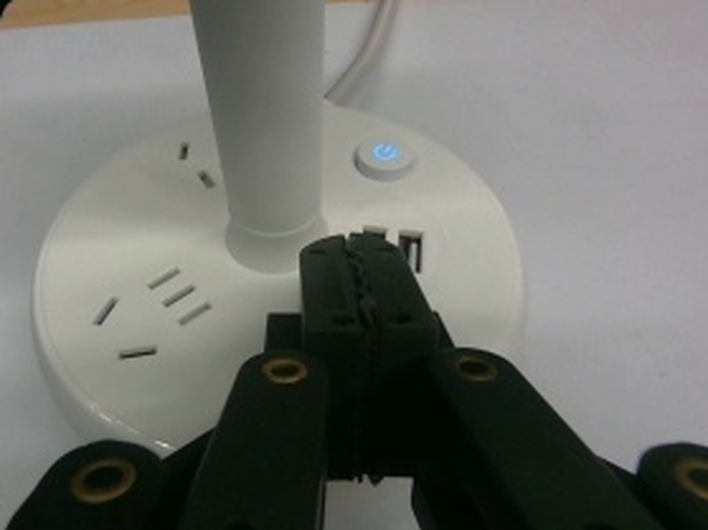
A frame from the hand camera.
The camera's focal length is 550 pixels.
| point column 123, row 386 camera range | 4.1 in |
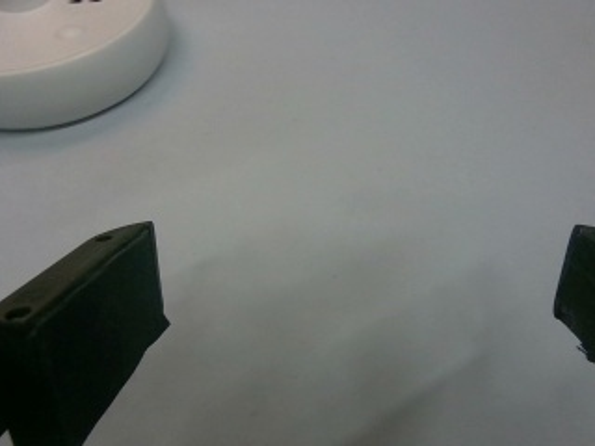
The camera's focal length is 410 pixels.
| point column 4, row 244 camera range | 6.0 in |
